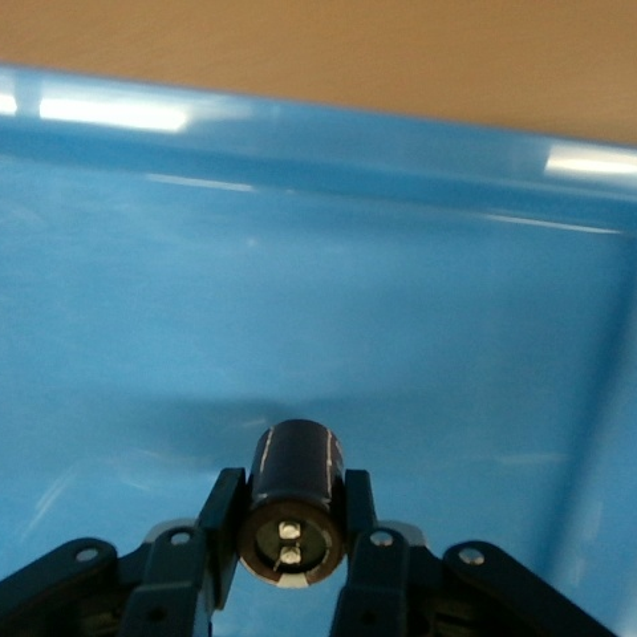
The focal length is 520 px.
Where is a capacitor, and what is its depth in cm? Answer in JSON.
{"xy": [289, 534], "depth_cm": 13.4}
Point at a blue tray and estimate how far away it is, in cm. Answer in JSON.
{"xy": [149, 272], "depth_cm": 17.1}
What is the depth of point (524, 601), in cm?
9.5
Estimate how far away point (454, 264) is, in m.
0.174
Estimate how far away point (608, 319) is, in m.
0.182
